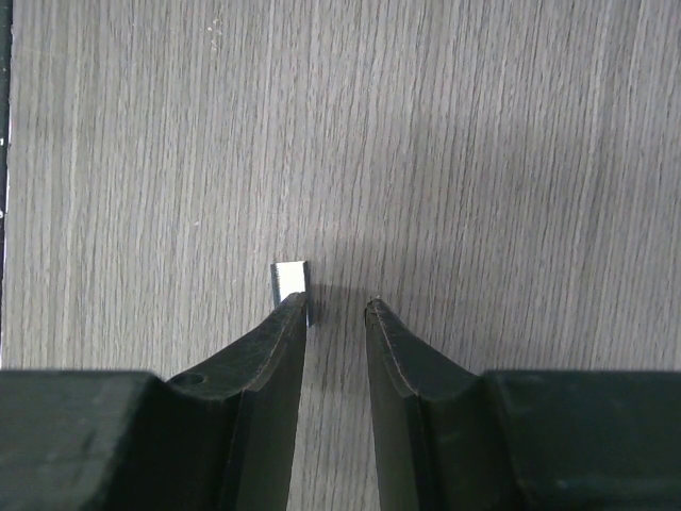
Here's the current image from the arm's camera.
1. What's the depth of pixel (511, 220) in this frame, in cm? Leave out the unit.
14.9
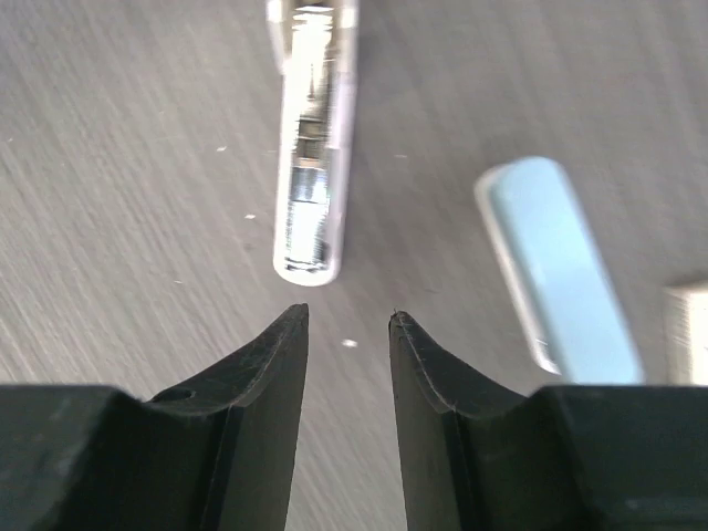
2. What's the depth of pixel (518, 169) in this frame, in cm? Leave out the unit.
17.1
